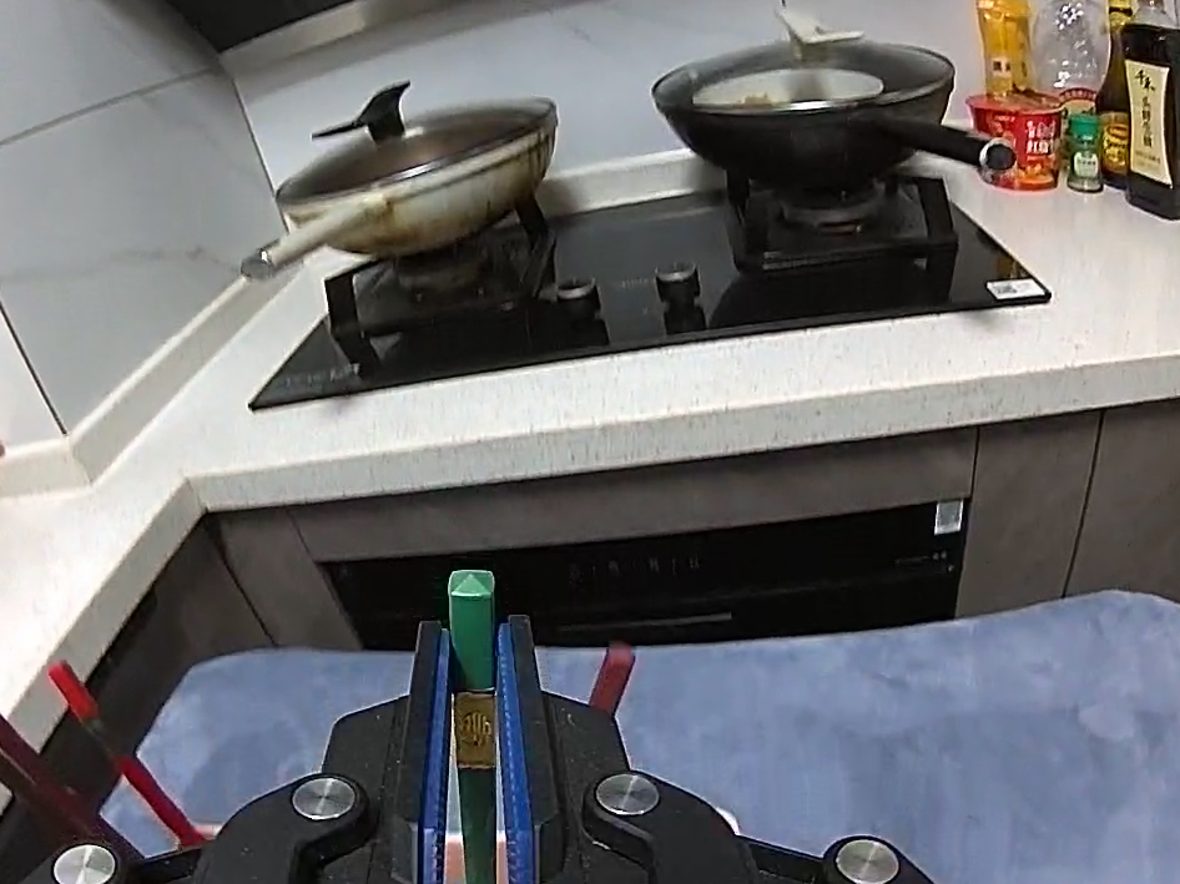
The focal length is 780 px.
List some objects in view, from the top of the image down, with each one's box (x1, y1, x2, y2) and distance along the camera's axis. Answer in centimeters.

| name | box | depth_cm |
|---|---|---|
| black wok | [654, 39, 1014, 196] | 56.8 |
| frying pan with lid | [241, 82, 556, 279] | 69.6 |
| black gas stove | [252, 175, 1049, 408] | 79.4 |

